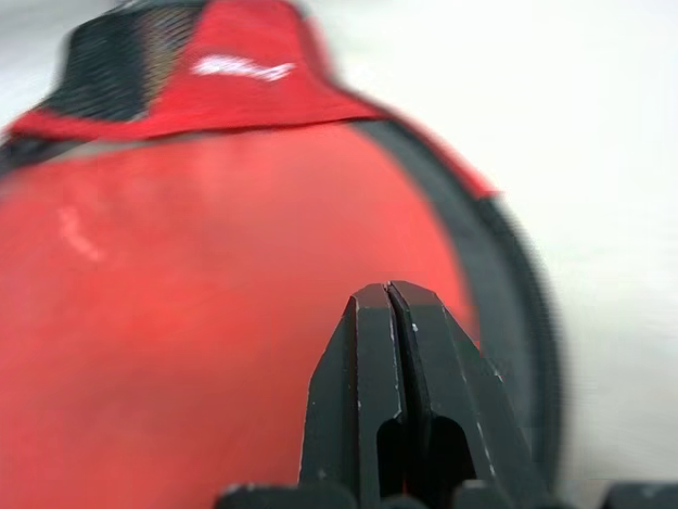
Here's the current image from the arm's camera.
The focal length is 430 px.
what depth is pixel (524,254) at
0.125 metres.
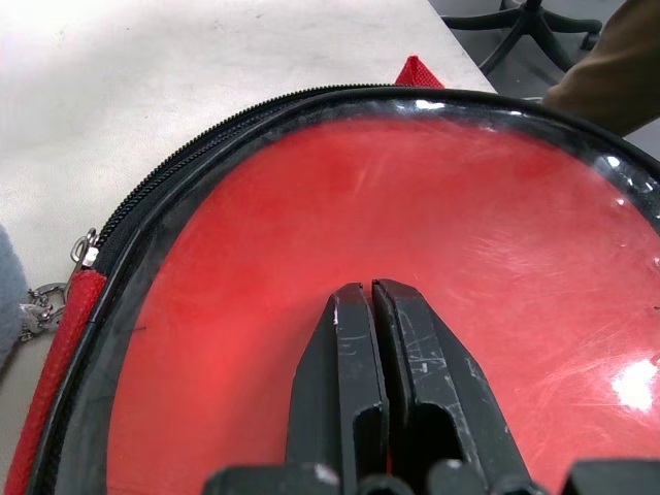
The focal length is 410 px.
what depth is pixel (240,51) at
0.185 metres.
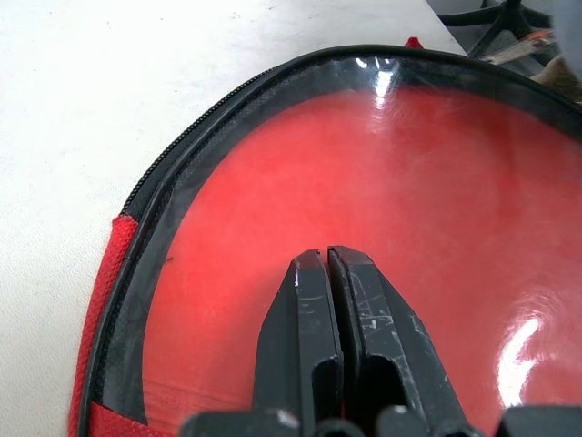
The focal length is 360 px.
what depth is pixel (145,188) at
0.101 metres.
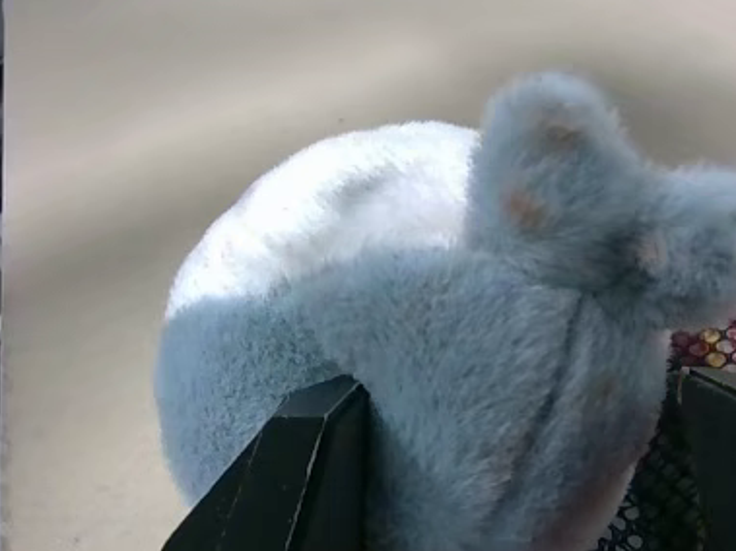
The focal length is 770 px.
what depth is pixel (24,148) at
0.303 metres.
